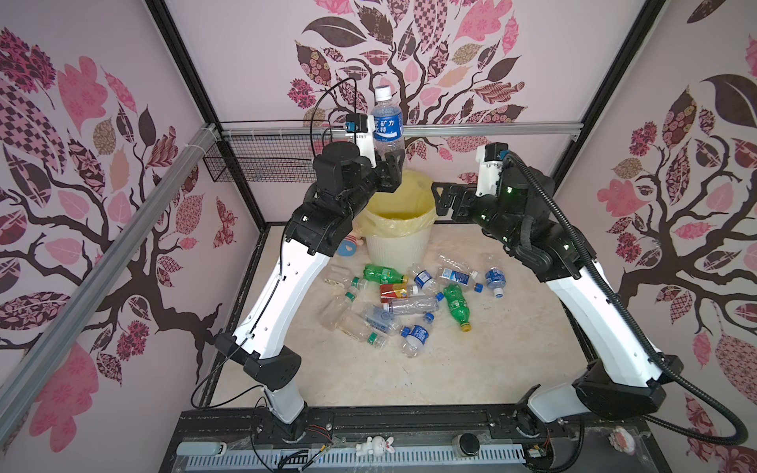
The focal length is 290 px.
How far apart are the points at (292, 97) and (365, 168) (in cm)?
53.8
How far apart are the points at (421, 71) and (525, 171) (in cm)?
61.3
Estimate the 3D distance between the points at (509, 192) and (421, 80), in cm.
60.5
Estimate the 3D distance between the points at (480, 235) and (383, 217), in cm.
36.0
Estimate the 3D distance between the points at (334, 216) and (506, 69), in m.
0.74
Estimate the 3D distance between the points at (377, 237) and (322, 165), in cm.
49.0
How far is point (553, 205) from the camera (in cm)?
37.1
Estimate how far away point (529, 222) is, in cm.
41.4
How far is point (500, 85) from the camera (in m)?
0.86
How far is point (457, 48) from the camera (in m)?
0.78
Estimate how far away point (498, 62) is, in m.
0.81
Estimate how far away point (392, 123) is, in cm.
54.3
